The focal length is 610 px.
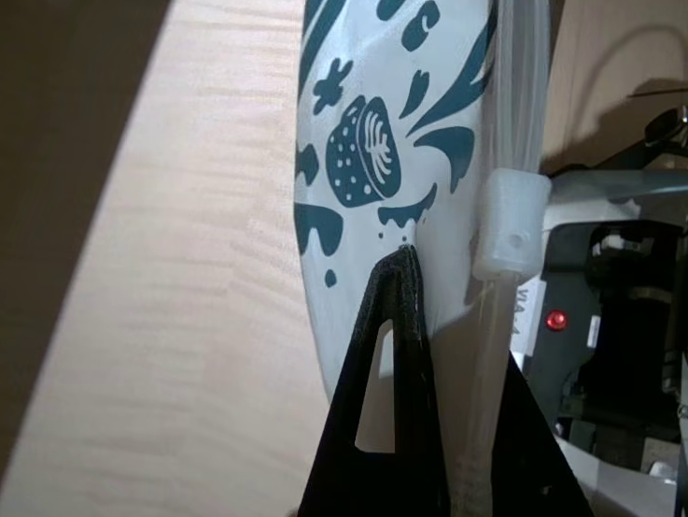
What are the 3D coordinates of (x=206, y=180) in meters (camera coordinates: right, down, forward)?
(-0.069, -0.039, 0.314)

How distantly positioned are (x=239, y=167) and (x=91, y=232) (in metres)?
0.08

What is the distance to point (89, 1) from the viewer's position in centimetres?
34.8

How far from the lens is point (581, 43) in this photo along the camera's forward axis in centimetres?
115.6

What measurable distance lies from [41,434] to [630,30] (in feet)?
4.00

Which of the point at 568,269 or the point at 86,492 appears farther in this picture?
the point at 568,269

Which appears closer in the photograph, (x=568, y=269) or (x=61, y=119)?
(x=61, y=119)

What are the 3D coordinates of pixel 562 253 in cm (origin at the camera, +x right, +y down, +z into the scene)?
(29.5, -0.6, 81.2)

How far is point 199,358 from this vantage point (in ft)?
0.96

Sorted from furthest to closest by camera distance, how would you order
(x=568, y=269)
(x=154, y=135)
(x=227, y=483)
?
(x=568, y=269), (x=154, y=135), (x=227, y=483)

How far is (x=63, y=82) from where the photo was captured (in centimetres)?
33.6

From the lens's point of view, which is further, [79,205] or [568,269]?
[568,269]

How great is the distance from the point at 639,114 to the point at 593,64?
12.8 centimetres

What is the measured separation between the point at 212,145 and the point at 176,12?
0.08m

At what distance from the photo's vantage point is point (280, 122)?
31.9 cm

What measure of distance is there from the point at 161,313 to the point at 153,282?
0.053ft

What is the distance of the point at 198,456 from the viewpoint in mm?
281

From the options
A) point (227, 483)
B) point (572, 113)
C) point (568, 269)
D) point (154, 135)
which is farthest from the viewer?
point (572, 113)

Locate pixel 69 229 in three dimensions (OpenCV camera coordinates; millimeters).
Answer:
(-139, -14, 314)

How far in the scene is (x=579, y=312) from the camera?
2.585 ft

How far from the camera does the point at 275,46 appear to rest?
331mm

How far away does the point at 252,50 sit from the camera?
0.33m

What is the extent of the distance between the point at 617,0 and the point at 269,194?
1128mm
